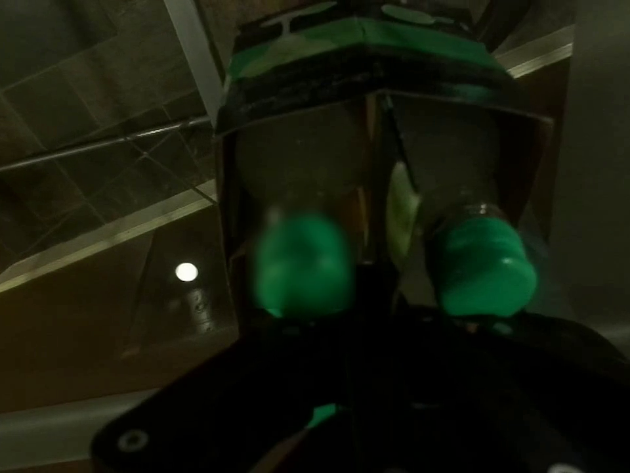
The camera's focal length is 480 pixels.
depth of the surface at x=1, y=66
Give it in centimetres. Round it. Format: JSON
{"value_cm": 97}
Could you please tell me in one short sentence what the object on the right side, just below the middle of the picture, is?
It is a green cap on what looks like a bottle.
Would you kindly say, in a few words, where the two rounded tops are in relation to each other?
Next to each other, side by side
The point at x=310, y=50 — depth? Give it in centimetres. Round it. Format: JSON
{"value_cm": 19}
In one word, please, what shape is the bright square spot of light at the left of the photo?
Round
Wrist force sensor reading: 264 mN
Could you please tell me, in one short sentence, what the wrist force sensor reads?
The wrist force sensor reads 264 mN.
